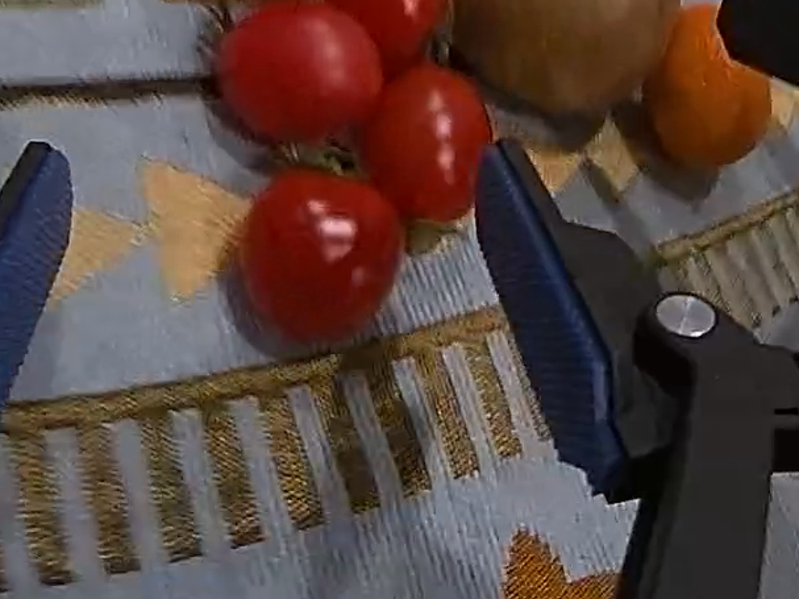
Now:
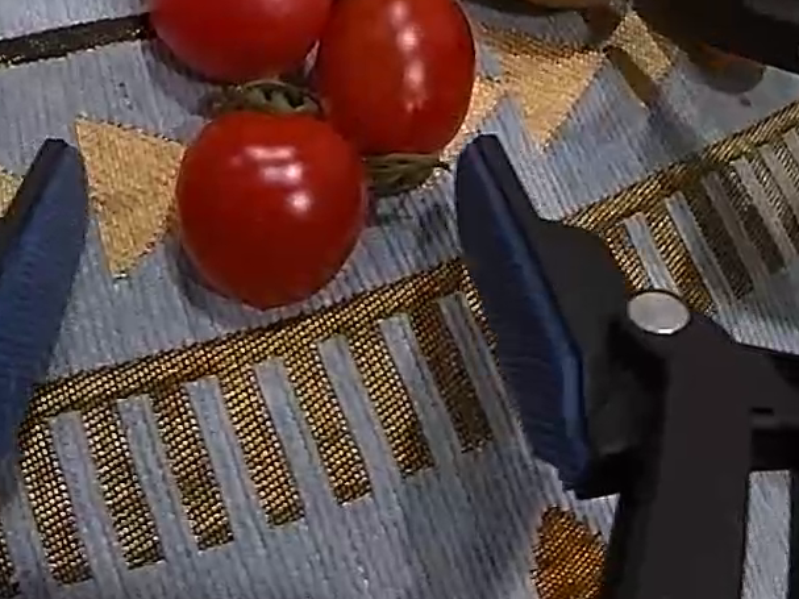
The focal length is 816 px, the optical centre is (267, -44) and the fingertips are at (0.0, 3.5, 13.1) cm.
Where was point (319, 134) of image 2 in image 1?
[367, 196]
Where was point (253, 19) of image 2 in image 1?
[315, 91]
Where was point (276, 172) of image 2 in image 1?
[332, 225]
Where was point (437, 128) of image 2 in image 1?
[459, 201]
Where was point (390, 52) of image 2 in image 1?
[427, 132]
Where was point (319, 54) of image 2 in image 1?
[368, 128]
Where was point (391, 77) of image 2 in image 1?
[427, 153]
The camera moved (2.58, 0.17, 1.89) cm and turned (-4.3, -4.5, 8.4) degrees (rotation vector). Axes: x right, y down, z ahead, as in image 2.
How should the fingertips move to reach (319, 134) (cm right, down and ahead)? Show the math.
Same point in image 1: (367, 196)
Lens distortion: small
Without the rotation = (367, 196) rotated by (4.3, 4.5, -8.4) degrees = (460, 112)
Parallax in x = 460 - 319 = 141 px
Pixels from centre = 460 - 267 = 193 px
Depth = (focal length × move right - pixels from centre × move ahead) / parallax = (816 × 2.58 - 193 × 1.89) / 141 = (2105.28 - 364.77) / 141 = 1740.51 / 141 = 12.3 cm
Right of the camera = (x - centre x) × depth / focal length = (319 - 267) × 12.3 / 816 = 0.8 cm
Down from the camera = (y - centre y) × depth / focal length = (134 - (-44)) × 12.3 / 816 = 2.7 cm
From the fingertips = (right, down, depth) - fingertips = (0.8, 2.7, 12.3) - (0.0, 3.5, 13.1) = (0.8, -0.8, -0.8) cm
Would the fingertips close on that exact spot? yes
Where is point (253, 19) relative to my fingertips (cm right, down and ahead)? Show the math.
Same point in image 1: (315, 91)
Lens distortion: small
Without the rotation = (315, 91) rotated by (4.3, 4.5, -8.4) degrees = (394, 17)
Parallax in x = 394 - 253 = 141 px
Pixels from centre = 394 - 267 = 127 px
Depth = (focal length × move right - pixels from centre × move ahead) / parallax = (816 × 2.58 - 127 × 1.89) / 141 = (2105.28 - 240.03) / 141 = 1865.25 / 141 = 13.2 cm
Right of the camera = (x - centre x) × depth / focal length = (253 - 267) × 13.2 / 816 = -0.2 cm
Down from the camera = (y - centre y) × depth / focal length = (19 - (-44)) × 13.2 / 816 = 1.0 cm
From the fingertips = (right, down, depth) - fingertips = (-0.2, 1.0, 13.2) - (0.0, 3.5, 13.1) = (-0.2, -2.5, 0.1) cm
Would the fingertips close on that exact spot? no
